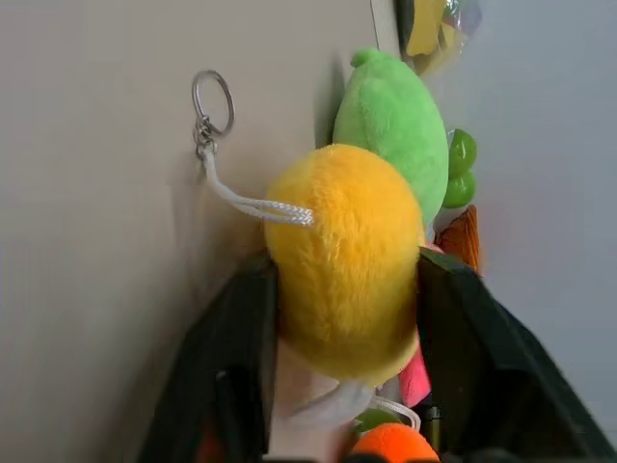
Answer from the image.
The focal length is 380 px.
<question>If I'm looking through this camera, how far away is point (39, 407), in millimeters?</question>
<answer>Estimated at 61 millimeters.</answer>
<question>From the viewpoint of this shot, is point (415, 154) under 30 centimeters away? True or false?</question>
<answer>True</answer>
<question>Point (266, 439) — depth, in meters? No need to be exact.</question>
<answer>Estimated at 0.08 meters.</answer>
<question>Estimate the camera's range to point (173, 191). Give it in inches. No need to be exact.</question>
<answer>About 3 inches.</answer>
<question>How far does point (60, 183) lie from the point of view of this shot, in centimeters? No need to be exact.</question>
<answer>Point (60, 183) sits about 7 centimeters away.</answer>
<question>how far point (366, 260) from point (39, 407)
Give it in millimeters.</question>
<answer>That's roughly 65 millimeters.</answer>
